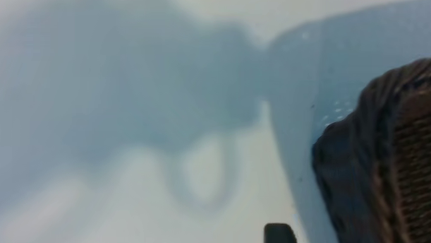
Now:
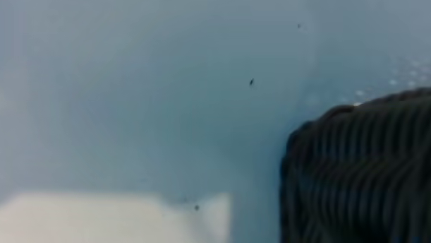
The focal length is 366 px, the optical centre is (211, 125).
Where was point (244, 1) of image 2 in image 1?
[261, 49]
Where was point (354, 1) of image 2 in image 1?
[326, 29]
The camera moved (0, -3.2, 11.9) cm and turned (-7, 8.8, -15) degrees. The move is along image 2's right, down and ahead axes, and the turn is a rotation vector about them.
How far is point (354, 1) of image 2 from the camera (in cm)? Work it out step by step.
Match in image 1: (326, 29)
Lens distortion: small
Corrected for the turn = (326, 29) rotated by (7, -8.8, 15) degrees = (296, 11)
Parallax in x = 296 - 354 = -58 px
Pixels from centre = 296 - 211 = 85 px
Depth = (focal length × move right - pixels from centre × move ahead) / parallax = (366 × 0 - 85 × 11.9) / (-58) = (0 - 1011.5) / (-58) = -1011.5 / (-58) = 17.4 cm
